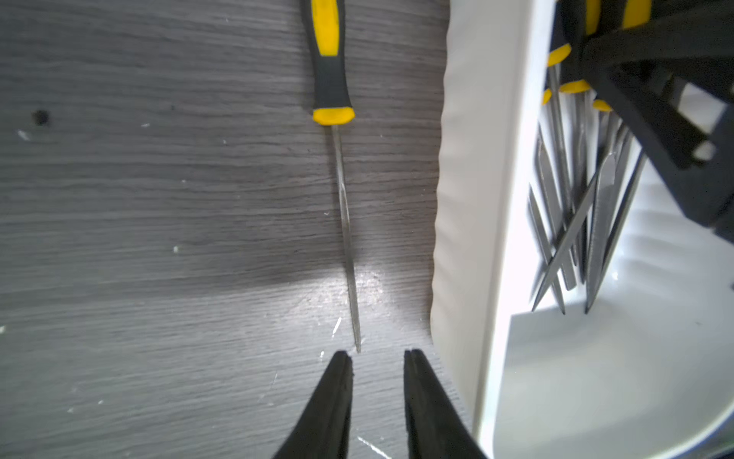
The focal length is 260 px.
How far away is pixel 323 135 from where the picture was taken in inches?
4.38

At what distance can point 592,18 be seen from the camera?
103 mm

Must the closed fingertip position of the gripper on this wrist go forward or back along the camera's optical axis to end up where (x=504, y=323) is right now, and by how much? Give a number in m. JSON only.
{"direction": "back", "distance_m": 0.023}

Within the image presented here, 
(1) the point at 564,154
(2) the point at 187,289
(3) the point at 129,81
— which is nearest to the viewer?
(3) the point at 129,81

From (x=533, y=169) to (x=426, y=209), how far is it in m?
0.062

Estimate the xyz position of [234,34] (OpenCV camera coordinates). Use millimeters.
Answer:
(-52, -65, 94)

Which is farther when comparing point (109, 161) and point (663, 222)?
point (663, 222)

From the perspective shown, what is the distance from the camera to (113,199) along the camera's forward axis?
0.319 ft

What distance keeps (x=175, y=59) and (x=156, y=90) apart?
0.041 feet

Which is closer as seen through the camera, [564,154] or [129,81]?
[129,81]

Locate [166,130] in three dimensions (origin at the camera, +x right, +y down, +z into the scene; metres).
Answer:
(-0.078, -0.032, 0.096)

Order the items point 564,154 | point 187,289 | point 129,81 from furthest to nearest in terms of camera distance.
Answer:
point 564,154 → point 187,289 → point 129,81

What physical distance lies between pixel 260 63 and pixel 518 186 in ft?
0.328

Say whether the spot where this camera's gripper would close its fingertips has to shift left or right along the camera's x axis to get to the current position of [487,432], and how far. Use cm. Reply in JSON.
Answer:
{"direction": "right", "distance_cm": 3.5}

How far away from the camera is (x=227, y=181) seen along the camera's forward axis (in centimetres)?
10.6

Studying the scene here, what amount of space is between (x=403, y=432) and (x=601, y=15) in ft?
0.736

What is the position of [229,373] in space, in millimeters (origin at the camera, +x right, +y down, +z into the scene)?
(-70, 70, 125)

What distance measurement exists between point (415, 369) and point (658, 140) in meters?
0.116

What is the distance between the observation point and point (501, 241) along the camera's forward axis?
6.8 cm

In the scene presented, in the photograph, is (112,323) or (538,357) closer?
(112,323)

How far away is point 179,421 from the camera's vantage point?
12.4 cm

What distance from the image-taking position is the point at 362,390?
0.485 ft

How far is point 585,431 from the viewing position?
11.8 cm

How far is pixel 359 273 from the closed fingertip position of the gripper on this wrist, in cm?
4.4

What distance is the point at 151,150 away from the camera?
0.097 m

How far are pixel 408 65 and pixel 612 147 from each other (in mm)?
125

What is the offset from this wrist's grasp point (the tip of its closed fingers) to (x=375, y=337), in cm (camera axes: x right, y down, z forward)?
(0.1, 1.0, 4.7)
